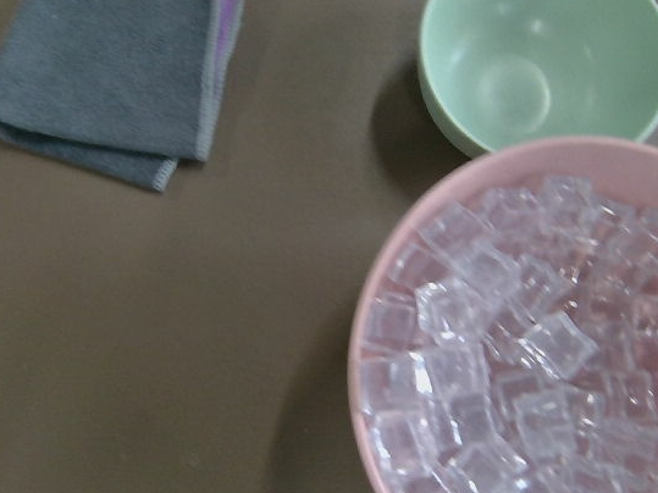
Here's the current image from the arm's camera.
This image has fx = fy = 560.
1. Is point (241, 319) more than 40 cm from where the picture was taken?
No
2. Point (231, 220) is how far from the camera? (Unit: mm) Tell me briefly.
Point (231, 220) is at a depth of 322 mm.
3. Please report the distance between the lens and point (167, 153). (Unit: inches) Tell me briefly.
From the lens, point (167, 153) is about 12.4 in away.
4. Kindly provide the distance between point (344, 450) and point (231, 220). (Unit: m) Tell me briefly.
The distance from point (344, 450) to point (231, 220) is 0.142 m.
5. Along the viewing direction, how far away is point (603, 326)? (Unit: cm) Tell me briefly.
Along the camera's viewing axis, point (603, 326) is 28.9 cm out.
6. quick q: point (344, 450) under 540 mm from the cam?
Yes
